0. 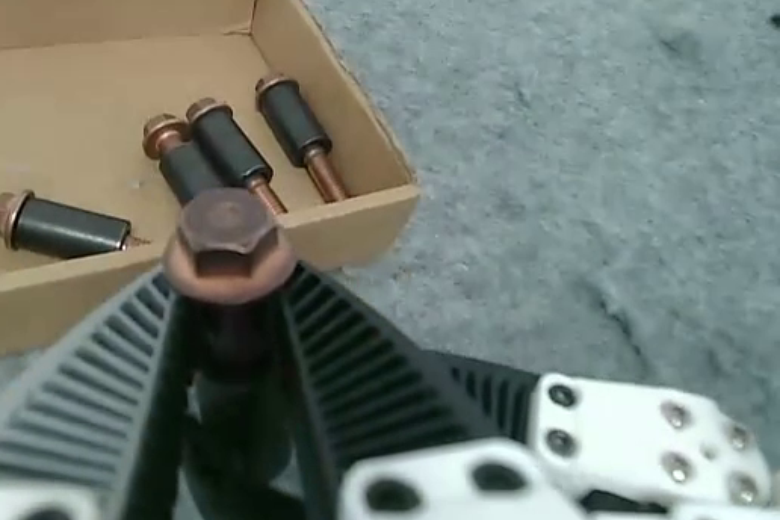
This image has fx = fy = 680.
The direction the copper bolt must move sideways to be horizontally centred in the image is right.
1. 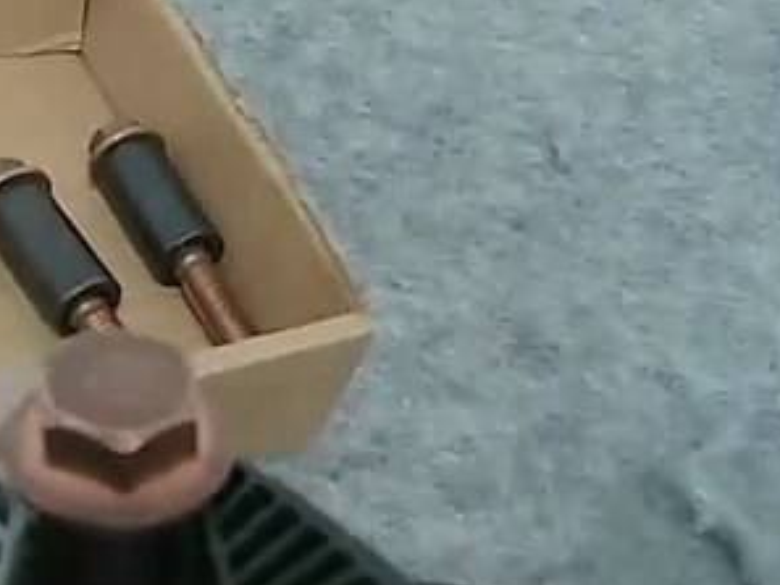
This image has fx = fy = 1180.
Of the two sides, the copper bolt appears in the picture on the left.
